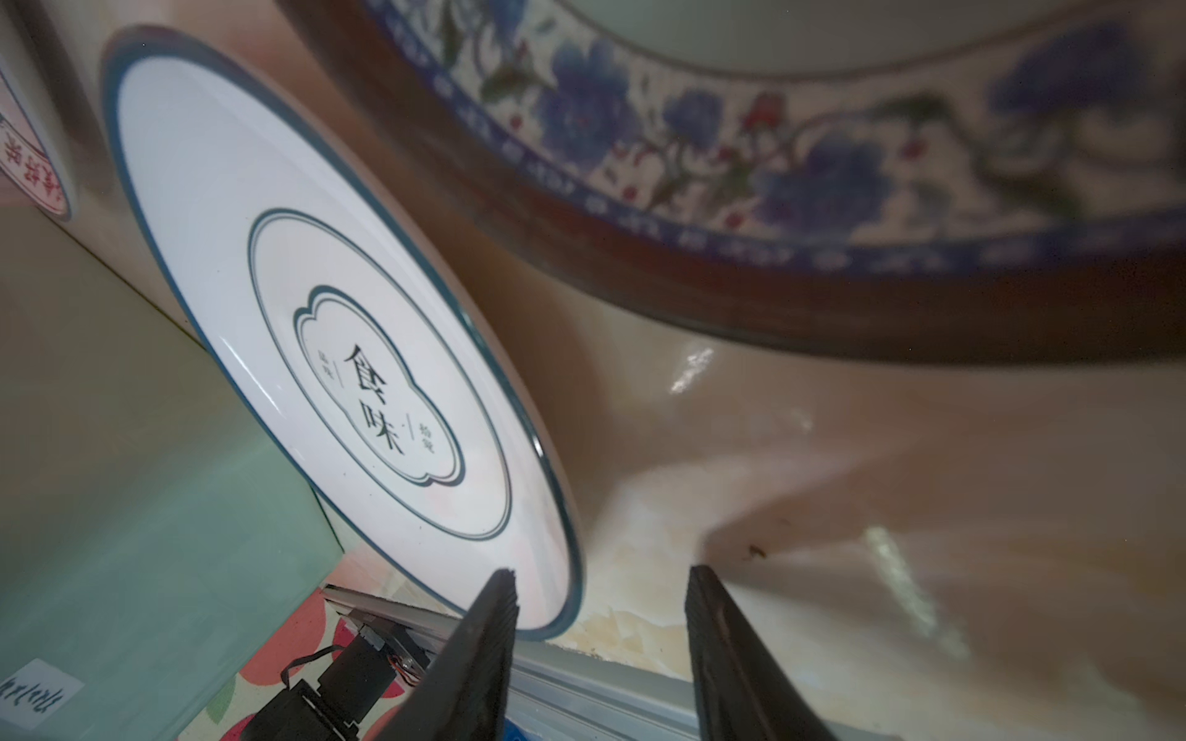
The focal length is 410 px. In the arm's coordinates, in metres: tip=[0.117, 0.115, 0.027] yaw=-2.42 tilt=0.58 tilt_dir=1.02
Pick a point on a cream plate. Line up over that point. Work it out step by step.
Cream plate: at (335, 320)
Going straight down, the gripper lands at: (628, 530)
Offset right in the image ≈ -0.096 m
Offset up in the image ≈ 0.031 m
Image right, in the arm's axes = (cos(yaw), sin(yaw)) = (cos(-2.42), sin(-2.42)) = (-0.751, -0.661)
Image up, in the arm's axes = (-sin(yaw), cos(yaw)) = (0.661, -0.751)
Move = offset right × image right + offset up × image up = -0.096 × (-0.751, -0.661) + 0.031 × (0.661, -0.751) = (0.093, 0.040) m
New position = tip + move = (0.117, 0.115) + (0.093, 0.040) = (0.210, 0.155) m
Distance to move = √(0.093² + 0.040²) = 0.101 m
Lined up to begin with (within 0.02 m)? 0.101 ≥ 0.02, so no
